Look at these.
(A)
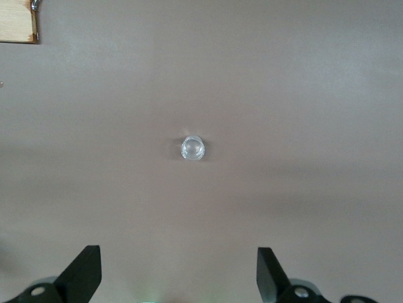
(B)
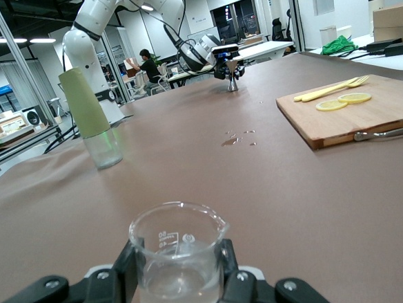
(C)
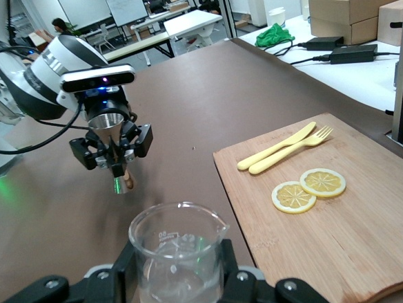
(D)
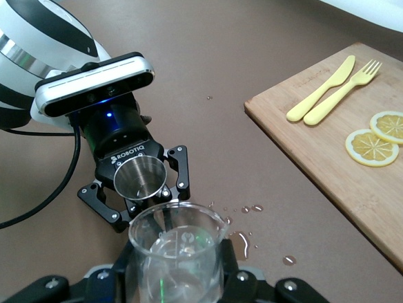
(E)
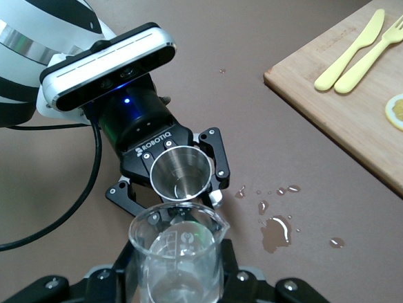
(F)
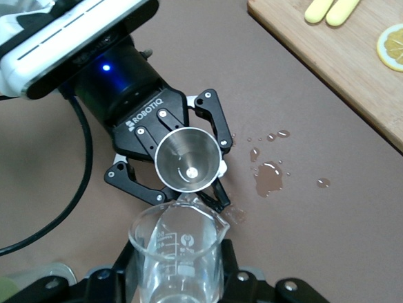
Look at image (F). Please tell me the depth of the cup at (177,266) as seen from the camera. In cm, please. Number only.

13.3

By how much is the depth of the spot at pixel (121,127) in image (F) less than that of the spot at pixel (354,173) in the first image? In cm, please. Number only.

38.9

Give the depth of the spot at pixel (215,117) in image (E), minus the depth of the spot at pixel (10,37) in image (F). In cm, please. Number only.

22.9

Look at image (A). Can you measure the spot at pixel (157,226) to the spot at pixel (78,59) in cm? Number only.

41.4

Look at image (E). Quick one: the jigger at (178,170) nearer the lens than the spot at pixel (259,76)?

yes

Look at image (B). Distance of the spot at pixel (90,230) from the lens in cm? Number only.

38.7

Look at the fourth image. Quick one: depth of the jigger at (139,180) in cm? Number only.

25.8

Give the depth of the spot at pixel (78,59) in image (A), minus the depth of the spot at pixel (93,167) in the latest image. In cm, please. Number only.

18.6

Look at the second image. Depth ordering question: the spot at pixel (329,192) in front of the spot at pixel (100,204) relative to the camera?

yes

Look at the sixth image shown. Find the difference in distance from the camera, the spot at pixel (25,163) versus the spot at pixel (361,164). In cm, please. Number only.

9.5

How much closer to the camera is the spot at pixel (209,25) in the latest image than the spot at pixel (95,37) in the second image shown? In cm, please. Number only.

67.2

